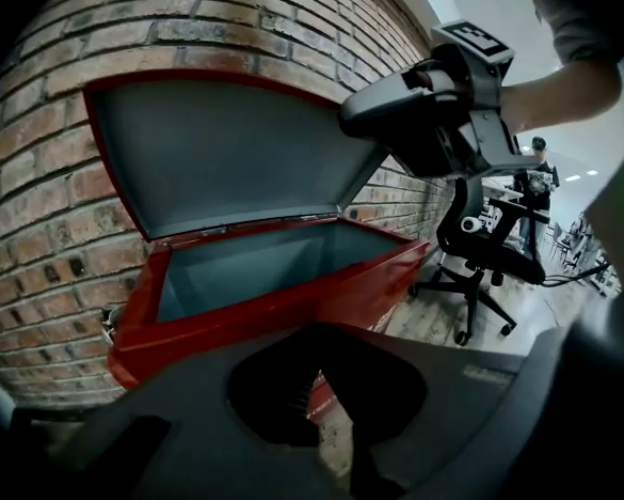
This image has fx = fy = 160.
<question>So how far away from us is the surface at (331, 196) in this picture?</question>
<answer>Around 0.317 metres</answer>
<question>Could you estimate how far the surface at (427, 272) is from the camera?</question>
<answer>Around 1.111 metres</answer>
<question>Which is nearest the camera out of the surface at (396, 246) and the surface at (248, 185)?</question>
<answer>The surface at (248, 185)</answer>
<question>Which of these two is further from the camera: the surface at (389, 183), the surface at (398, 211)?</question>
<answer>The surface at (398, 211)</answer>
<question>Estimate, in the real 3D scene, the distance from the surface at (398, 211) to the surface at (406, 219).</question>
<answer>Around 0.129 metres</answer>
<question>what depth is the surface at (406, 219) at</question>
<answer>Around 0.705 metres</answer>
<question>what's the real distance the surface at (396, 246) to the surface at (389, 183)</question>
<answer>Around 0.388 metres</answer>
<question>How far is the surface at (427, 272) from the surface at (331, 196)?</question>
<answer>Around 1.216 metres</answer>
